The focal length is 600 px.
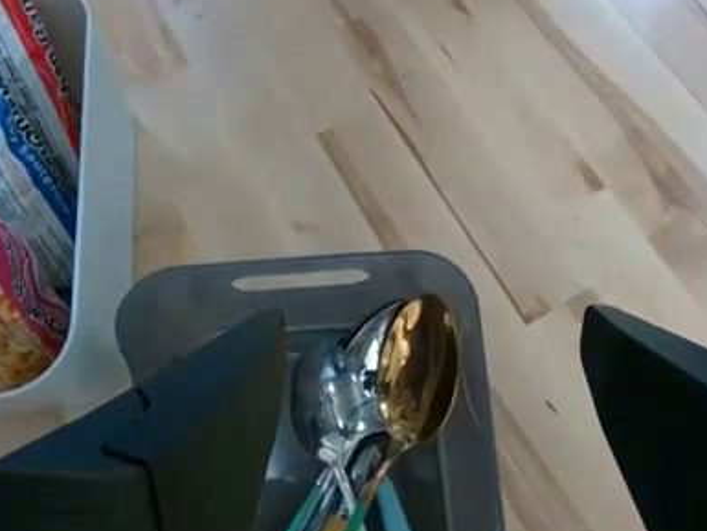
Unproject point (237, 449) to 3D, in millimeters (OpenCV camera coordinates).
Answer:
(-15, 25, 83)

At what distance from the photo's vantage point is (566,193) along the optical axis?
33.6 cm

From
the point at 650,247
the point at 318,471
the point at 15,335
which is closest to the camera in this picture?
the point at 15,335

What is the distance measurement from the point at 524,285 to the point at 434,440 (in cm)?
9.5

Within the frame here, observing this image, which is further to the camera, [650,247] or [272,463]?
[650,247]

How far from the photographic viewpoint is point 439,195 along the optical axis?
1.104 feet

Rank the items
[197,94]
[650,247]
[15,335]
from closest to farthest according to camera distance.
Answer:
[15,335] < [650,247] < [197,94]

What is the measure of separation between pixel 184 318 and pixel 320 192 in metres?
0.122

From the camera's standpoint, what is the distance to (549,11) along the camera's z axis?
0.379m

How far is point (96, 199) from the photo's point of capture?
0.270 m

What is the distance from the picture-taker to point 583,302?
31.5 centimetres

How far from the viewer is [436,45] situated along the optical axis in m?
0.371

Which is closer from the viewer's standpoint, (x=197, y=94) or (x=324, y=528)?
(x=324, y=528)

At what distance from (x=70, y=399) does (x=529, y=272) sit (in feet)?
0.757

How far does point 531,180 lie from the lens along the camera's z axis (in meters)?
0.339

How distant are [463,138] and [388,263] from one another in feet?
0.458

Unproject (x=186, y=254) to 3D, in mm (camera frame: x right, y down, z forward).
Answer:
(-89, -6, 327)

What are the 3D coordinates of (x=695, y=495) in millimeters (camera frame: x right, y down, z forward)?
(46, 31, 78)

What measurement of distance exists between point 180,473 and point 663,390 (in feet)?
0.217

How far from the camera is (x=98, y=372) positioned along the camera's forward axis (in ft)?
0.854

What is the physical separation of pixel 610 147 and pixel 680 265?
0.079 meters

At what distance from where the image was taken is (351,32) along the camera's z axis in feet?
1.230

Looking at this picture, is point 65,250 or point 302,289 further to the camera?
point 65,250
